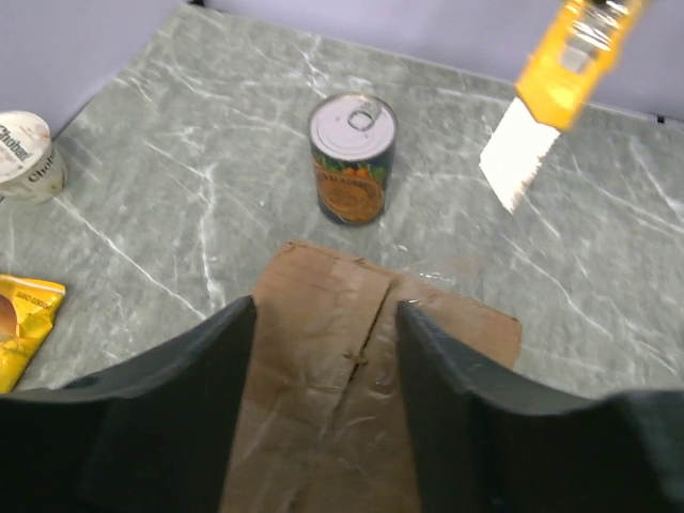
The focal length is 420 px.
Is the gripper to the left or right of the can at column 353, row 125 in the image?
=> Left.
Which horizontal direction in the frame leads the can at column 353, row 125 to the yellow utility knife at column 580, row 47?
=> Right.
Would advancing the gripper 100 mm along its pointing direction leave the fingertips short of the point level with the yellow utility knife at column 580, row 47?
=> No.
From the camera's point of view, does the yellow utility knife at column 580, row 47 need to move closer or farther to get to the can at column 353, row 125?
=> Farther.
